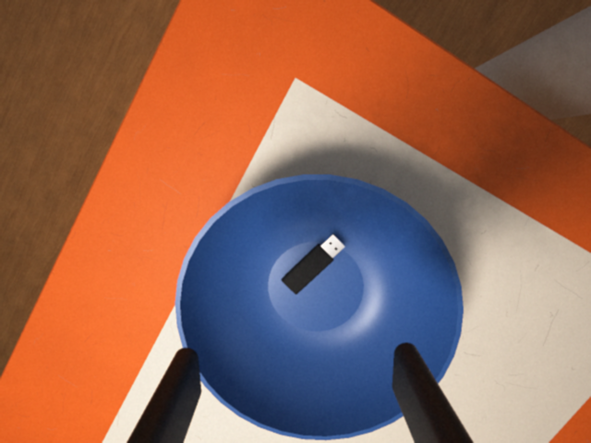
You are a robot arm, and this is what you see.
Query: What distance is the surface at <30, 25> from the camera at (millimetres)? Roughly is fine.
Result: 856 mm
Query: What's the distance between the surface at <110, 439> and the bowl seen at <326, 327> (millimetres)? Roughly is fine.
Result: 212 mm
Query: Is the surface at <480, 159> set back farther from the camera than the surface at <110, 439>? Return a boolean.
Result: false
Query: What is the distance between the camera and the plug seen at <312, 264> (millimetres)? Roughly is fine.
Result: 227 mm
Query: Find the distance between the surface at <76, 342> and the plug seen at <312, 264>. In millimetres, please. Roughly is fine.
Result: 201 mm
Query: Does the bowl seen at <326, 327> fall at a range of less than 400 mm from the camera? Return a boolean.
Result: true
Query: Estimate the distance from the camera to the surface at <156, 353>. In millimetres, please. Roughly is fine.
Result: 261 mm
